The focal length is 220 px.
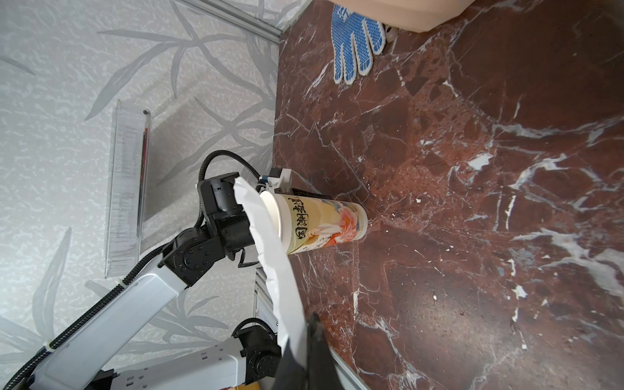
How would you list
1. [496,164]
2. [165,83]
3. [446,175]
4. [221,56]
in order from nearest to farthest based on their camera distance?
[496,164]
[446,175]
[165,83]
[221,56]

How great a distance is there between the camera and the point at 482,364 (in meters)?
0.231

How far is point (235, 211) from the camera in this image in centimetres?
36.4

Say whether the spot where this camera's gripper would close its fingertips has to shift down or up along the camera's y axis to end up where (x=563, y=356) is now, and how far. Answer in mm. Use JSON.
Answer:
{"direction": "down", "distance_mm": 76}

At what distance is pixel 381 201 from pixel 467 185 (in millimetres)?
117

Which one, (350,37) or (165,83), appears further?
(165,83)

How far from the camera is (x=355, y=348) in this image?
1.243ft

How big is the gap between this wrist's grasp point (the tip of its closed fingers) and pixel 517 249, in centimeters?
23.4

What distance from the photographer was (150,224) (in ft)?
1.945

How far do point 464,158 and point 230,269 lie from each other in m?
0.692

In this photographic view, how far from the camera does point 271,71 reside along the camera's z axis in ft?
2.380

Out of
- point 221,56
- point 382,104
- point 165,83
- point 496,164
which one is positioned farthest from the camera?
point 221,56

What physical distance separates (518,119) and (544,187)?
0.065 metres

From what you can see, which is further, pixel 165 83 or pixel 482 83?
pixel 165 83

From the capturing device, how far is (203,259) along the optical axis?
333mm

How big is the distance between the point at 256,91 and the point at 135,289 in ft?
1.968

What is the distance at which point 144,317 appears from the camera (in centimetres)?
30.4

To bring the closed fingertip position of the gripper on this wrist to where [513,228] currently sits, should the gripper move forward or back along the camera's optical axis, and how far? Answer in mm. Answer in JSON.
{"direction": "forward", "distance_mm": 119}

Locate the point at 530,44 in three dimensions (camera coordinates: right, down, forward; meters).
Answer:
(0.213, -0.134, 0.207)

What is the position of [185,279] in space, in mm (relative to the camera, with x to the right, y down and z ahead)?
(-177, 115, 324)

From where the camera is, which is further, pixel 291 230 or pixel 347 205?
pixel 347 205

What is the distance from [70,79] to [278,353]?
0.717 meters

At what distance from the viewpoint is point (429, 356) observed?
27.5cm

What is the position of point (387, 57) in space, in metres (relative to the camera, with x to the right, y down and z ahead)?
(0.128, -0.201, 0.342)

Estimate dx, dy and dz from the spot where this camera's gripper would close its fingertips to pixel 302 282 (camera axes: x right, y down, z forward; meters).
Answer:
(-0.008, 0.143, 0.429)

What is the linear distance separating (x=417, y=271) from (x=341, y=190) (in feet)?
0.599

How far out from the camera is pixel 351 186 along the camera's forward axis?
39.8 cm
